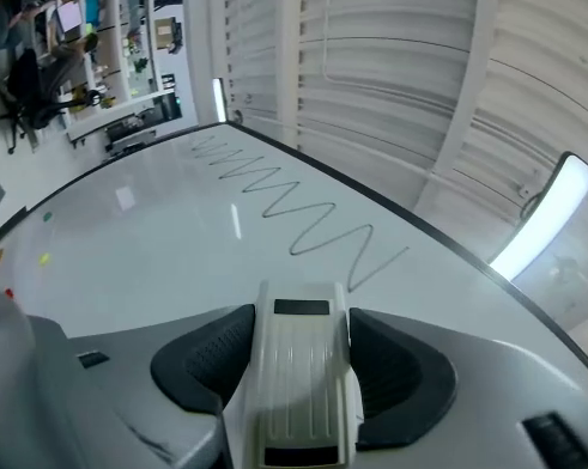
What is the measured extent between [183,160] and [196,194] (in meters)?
0.132

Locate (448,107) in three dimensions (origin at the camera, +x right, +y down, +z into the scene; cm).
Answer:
(103.0, -82.6, 79.1)

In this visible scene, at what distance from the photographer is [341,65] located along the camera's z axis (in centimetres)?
111.8

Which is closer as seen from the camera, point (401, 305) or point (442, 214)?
point (401, 305)

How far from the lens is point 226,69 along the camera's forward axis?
7.237 ft

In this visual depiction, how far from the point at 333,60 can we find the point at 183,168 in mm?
1699

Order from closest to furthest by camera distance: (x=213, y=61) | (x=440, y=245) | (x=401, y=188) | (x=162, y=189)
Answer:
(x=440, y=245) < (x=162, y=189) < (x=401, y=188) < (x=213, y=61)

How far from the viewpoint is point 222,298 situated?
0.515ft

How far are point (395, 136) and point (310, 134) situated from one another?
3.093 feet

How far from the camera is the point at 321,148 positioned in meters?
1.819

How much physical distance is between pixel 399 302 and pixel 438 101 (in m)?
1.447

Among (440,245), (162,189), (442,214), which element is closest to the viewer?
(440,245)

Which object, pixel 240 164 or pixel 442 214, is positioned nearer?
pixel 240 164

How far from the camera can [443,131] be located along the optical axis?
0.912 m

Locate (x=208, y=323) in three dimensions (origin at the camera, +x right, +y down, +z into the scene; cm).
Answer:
(-3.9, 4.1, 7.6)

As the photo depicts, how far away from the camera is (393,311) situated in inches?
5.97

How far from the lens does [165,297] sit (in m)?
0.150

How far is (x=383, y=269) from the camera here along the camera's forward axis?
17.8 cm

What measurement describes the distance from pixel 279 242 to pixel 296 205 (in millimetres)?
65

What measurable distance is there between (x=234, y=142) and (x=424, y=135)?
54.65 inches

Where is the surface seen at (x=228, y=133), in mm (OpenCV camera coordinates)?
(-169, -252, 402)

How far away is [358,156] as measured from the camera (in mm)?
1546

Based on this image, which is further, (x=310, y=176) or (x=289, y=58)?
(x=289, y=58)
